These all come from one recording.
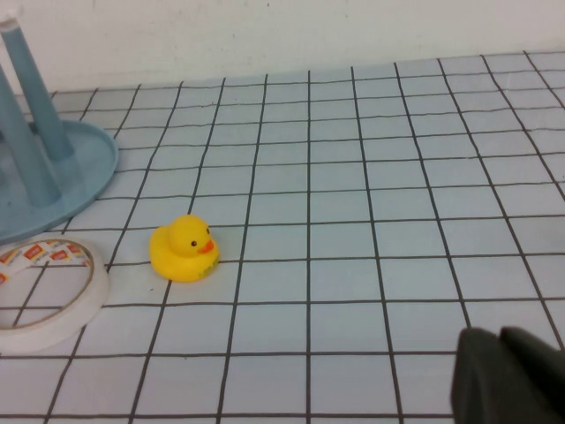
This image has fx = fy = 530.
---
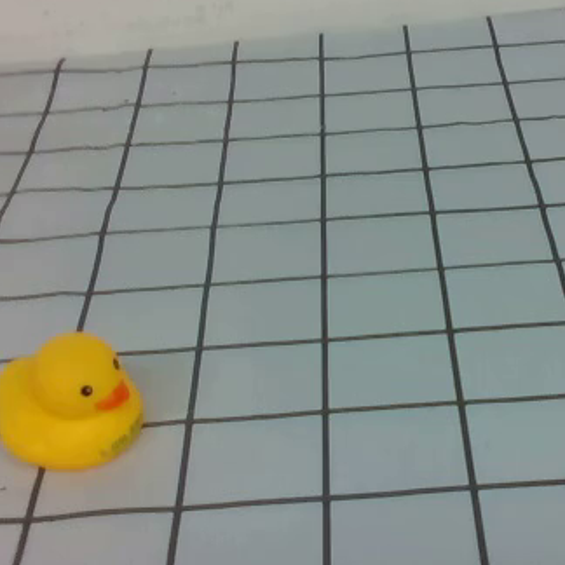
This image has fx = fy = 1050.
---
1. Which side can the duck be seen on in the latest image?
left
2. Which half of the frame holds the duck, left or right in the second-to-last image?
left
